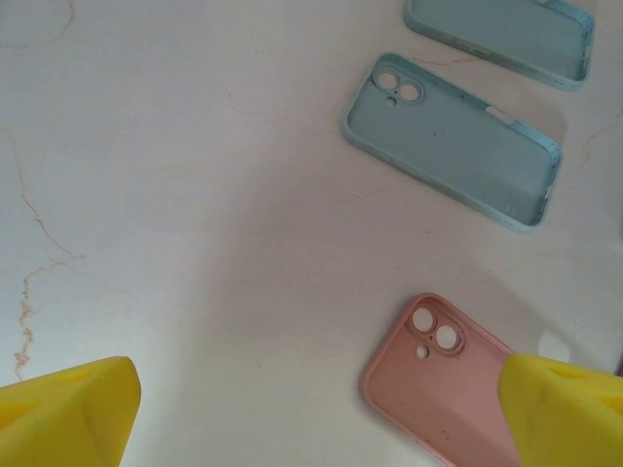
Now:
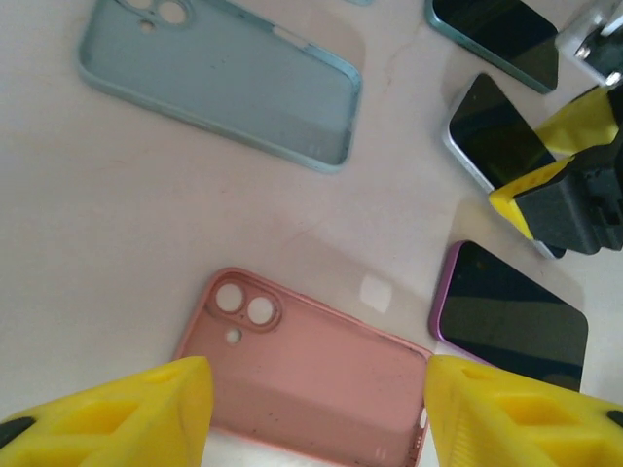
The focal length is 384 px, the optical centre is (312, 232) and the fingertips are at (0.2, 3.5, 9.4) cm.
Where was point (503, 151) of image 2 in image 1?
out of view
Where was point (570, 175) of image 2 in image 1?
out of view
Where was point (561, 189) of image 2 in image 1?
out of view
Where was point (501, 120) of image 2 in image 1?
out of view
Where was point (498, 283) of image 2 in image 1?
out of view
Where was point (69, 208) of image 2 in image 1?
[319, 227]
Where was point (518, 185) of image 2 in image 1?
out of view
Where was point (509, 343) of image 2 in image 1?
out of view
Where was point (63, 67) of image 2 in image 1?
[332, 127]
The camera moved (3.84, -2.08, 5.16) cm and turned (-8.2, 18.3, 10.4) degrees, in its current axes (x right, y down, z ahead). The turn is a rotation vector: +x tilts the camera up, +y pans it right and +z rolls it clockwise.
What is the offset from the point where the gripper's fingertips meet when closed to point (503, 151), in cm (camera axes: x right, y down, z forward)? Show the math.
Same point in image 1: out of view, so can't triangulate
Depth ~ 27.3 cm
Right of the camera ~ 13.8 cm
Down from the camera ~ -5.9 cm
From the fingertips = (right, down, depth) - fingertips = (13.8, -5.9, 27.3) - (0.2, 3.5, 9.4) = (13.6, -9.4, 17.9) cm
If I closed now, would that point be between the fingertips? no
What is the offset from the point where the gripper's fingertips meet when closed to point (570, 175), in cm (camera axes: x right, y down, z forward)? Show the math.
Same point in image 1: out of view, so can't triangulate
Depth ~ 20.6 cm
Right of the camera ~ 14.0 cm
Down from the camera ~ -3.1 cm
From the fingertips = (right, down, depth) - fingertips = (14.0, -3.1, 20.6) - (0.2, 3.5, 9.4) = (13.8, -6.6, 11.2) cm
If I closed now, would that point be between the fingertips? no
